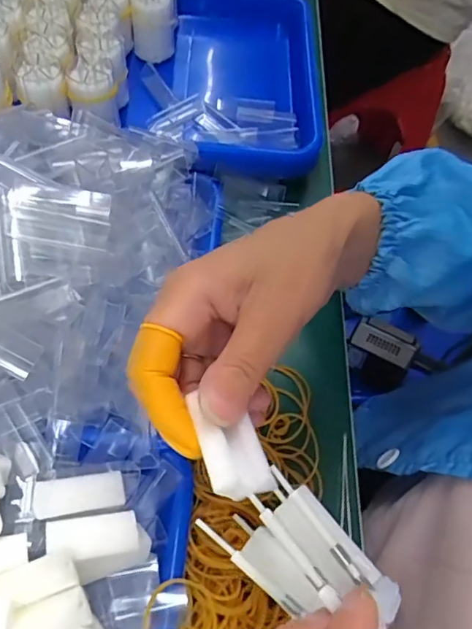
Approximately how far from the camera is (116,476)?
10.70 inches

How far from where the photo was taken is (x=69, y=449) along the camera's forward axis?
1.018ft

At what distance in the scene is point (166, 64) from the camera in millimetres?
538

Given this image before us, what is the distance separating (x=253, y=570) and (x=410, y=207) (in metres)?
0.20

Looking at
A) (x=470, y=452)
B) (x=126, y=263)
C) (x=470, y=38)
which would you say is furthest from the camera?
(x=470, y=38)

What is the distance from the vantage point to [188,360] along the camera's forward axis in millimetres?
250

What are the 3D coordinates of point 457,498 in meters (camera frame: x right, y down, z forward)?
(0.120, 0.101, 0.287)

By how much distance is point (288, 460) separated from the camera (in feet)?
1.16

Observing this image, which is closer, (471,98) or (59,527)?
(59,527)

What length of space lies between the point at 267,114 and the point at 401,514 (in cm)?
35.9

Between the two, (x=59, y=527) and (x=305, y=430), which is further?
(x=305, y=430)

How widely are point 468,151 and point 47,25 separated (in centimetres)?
155.5

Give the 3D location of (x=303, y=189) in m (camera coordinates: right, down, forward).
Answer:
(0.059, -0.111, 0.467)

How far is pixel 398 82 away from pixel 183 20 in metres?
0.61

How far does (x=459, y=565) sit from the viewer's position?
26.7cm

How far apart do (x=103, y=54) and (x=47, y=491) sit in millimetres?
364

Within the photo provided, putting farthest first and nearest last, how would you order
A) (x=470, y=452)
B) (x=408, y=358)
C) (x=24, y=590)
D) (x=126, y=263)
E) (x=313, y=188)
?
(x=408, y=358)
(x=313, y=188)
(x=126, y=263)
(x=470, y=452)
(x=24, y=590)

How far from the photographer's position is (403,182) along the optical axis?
0.29 m

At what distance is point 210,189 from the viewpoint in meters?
0.45

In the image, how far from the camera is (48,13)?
1.518 ft

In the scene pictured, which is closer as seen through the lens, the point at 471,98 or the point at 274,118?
the point at 274,118

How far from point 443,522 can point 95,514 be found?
19.3cm

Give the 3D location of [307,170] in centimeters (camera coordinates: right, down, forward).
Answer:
(6.2, -12.8, 46.7)
